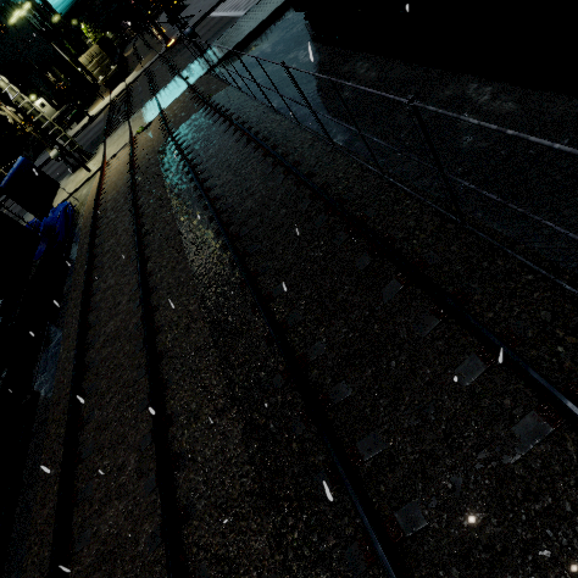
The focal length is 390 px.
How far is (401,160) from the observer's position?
7.47m

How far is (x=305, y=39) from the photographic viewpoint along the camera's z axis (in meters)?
15.3

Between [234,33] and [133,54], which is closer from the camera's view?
[234,33]

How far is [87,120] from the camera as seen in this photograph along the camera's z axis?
38.2 meters

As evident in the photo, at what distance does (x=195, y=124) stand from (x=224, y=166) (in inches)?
219

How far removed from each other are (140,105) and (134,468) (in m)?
27.4

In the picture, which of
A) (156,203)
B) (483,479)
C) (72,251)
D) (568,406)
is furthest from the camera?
(72,251)

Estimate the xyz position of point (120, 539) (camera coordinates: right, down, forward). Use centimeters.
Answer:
(-236, 346, 567)

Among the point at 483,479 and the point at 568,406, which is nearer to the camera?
the point at 568,406

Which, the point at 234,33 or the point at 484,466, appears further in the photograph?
the point at 234,33

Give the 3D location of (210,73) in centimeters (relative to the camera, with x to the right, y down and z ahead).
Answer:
(-420, -1149, 1986)

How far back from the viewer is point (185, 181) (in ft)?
40.2

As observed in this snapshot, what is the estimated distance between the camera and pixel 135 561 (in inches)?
210

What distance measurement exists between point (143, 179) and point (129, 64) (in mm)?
45206

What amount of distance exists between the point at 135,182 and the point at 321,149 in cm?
943

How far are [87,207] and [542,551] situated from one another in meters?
19.3

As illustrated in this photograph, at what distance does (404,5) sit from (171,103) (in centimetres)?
1577

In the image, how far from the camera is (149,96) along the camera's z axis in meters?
26.4

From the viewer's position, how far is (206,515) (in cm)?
511

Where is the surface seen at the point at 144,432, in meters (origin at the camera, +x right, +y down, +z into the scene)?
(-2.41, 2.35, 6.63)

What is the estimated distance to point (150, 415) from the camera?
6.77 meters

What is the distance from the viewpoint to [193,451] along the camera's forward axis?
5.81 m

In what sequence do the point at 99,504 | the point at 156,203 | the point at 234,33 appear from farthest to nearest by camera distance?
the point at 234,33
the point at 156,203
the point at 99,504
